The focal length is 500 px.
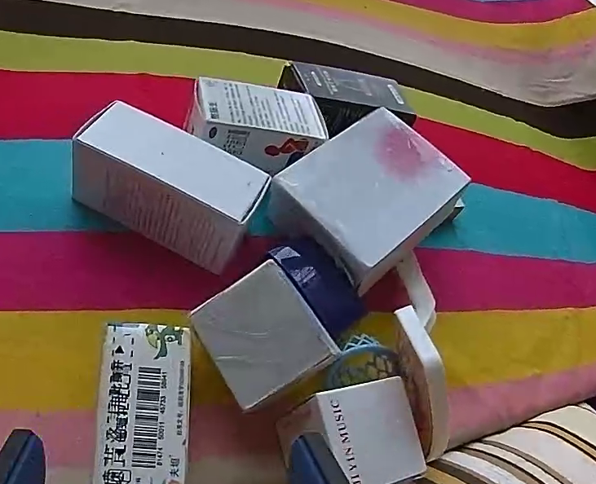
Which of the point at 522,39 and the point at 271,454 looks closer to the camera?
the point at 271,454

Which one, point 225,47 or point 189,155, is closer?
point 189,155

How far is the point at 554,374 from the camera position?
0.966 ft

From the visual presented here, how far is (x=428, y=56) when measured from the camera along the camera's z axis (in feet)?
1.620

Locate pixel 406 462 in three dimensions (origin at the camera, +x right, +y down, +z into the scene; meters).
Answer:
(0.044, 0.079, 0.172)

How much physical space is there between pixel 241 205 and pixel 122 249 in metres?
0.062

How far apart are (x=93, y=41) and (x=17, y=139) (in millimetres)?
112

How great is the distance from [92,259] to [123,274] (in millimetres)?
16

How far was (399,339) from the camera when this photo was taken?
7.77 inches

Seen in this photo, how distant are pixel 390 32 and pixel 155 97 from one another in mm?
303

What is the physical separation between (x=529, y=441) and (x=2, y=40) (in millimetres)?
397

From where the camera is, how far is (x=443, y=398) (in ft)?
0.579

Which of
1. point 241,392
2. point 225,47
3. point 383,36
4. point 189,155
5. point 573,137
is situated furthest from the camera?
point 573,137

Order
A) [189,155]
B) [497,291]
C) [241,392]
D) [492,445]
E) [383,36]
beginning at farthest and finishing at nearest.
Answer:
[383,36] → [497,291] → [492,445] → [189,155] → [241,392]

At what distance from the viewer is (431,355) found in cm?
17.4

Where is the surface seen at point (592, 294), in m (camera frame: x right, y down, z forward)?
(0.251, 0.033, 0.369)

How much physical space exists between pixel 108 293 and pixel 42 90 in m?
0.147

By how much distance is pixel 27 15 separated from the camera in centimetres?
29.6

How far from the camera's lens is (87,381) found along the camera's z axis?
181 mm

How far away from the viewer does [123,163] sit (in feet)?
0.659

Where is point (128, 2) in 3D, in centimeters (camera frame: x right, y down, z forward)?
(-12.2, -19.6, 35.5)

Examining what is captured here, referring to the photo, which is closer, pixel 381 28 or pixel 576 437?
pixel 576 437

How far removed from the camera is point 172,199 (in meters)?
0.207
